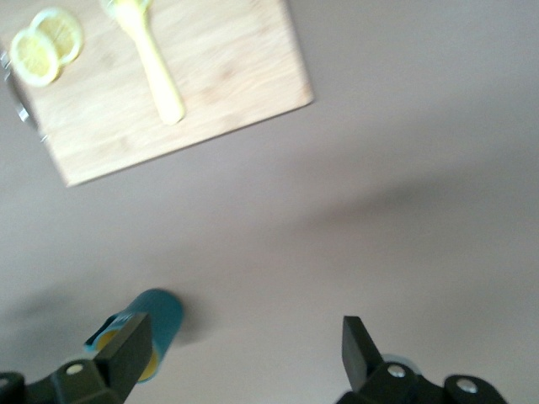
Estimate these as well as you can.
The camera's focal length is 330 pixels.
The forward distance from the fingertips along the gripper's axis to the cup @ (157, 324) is 0.234 meters.
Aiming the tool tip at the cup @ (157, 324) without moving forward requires 0.130 meters left and 0.121 meters down.
